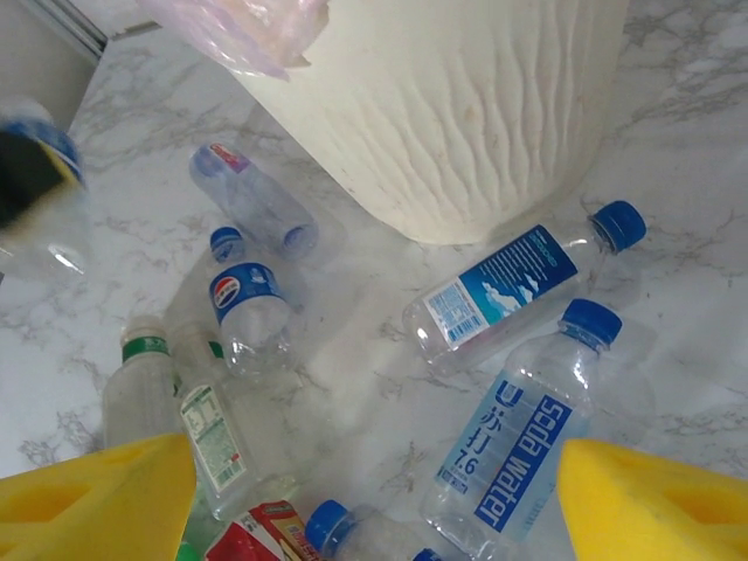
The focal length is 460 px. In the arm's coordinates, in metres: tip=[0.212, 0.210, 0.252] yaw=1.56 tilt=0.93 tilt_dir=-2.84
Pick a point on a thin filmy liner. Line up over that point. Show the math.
Thin filmy liner: at (246, 25)
Where the gripper would land: (506, 483)
Error right in the image ≈ -0.050 m
Error up in the image ≈ 0.152 m
Image right, in the arm's axes = (cos(yaw), sin(yaw)) = (cos(1.56), sin(1.56)) = (0.011, 1.000)
Image up, in the arm's axes = (-sin(yaw), cos(yaw)) = (-1.000, 0.011)
Move = error right × image right + error up × image up = -0.050 × (0.011, 1.000) + 0.152 × (-1.000, 0.011) = (-0.153, -0.048) m
Target = tip + move = (0.212, 0.210) + (-0.153, -0.048) = (0.059, 0.162) m
Length of the move = √((-0.153)² + (-0.048)²) = 0.160 m
Already lined up (within 0.02 m)? 0.160 ≥ 0.02, so no
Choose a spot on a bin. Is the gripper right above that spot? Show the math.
Bin: at (468, 104)
Where the gripper would land: (506, 483)
Error right in the image ≈ 0.016 m (as if seen from straight overhead; perspective puts the point's pixel left of the landing spot)
Error up in the image ≈ 0.162 m
Image right, in the arm's axes = (cos(yaw), sin(yaw)) = (cos(1.56), sin(1.56)) = (0.011, 1.000)
Image up, in the arm's axes = (-sin(yaw), cos(yaw)) = (-1.000, 0.011)
Move = error right × image right + error up × image up = 0.016 × (0.011, 1.000) + 0.162 × (-1.000, 0.011) = (-0.162, 0.018) m
Target = tip + move = (0.212, 0.210) + (-0.162, 0.018) = (0.050, 0.228) m
Length of the move = √((-0.162)² + 0.018²) = 0.163 m
Lined up (within 0.02 m)? 0.163 ≥ 0.02, so no
